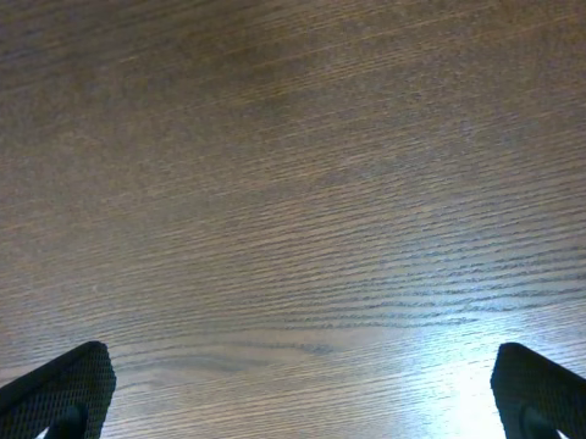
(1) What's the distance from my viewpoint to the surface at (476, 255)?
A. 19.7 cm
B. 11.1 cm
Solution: A.
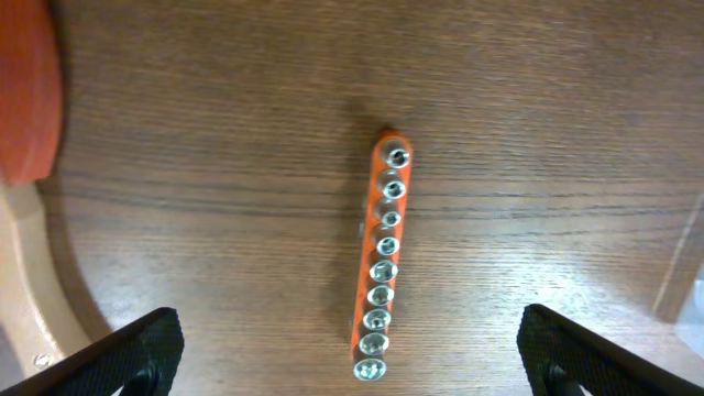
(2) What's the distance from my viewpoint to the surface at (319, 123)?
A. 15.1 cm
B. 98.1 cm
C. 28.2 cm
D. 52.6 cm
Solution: A.
